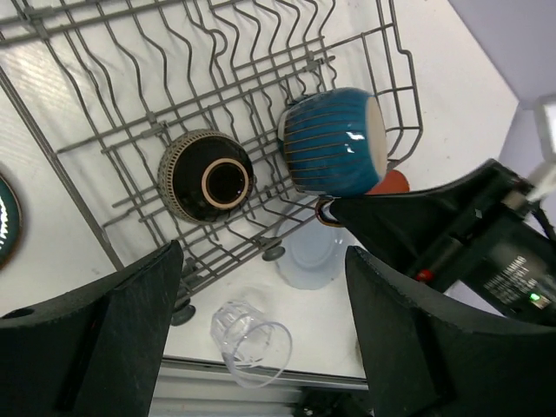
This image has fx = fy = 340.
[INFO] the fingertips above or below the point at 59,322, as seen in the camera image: above
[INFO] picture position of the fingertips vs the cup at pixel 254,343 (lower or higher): higher
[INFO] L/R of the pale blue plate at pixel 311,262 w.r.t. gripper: right
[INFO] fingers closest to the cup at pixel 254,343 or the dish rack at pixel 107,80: dish rack
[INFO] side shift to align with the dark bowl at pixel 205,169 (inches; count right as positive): -2.7
